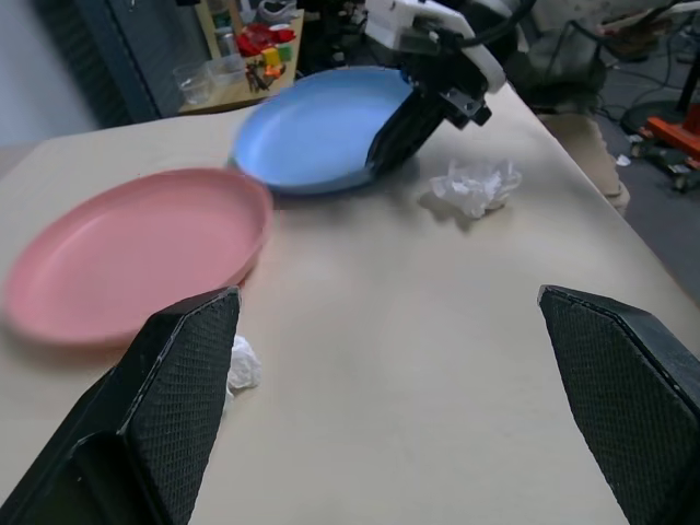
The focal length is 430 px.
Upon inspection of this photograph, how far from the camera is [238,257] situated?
1.036 ft

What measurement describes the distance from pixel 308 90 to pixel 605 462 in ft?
1.632

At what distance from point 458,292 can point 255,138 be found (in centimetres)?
28.3

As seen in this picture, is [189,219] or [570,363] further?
[189,219]

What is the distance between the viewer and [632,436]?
69 mm

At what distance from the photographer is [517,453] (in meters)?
0.191

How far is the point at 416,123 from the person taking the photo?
0.336 meters

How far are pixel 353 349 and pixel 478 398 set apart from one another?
0.072 meters

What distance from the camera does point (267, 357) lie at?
0.253 m

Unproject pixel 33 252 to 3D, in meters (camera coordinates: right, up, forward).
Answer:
(-0.245, 0.010, 0.331)

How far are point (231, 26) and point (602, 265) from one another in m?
1.454

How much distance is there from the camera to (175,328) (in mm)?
71

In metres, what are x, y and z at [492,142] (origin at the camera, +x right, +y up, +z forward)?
(0.129, 0.113, 0.400)

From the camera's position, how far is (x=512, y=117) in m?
0.432

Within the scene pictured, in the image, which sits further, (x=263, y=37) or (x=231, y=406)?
(x=263, y=37)

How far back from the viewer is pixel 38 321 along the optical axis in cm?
28.3

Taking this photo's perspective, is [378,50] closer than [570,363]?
No

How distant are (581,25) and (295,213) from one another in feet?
0.889

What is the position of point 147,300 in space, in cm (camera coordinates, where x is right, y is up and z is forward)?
(-13.9, -2.4, 29.4)

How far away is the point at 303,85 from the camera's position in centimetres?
49.9

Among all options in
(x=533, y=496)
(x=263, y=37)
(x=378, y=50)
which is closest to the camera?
(x=533, y=496)

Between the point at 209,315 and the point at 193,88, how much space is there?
1231 millimetres

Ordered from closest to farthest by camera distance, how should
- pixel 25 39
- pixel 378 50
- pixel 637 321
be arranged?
1. pixel 637 321
2. pixel 378 50
3. pixel 25 39
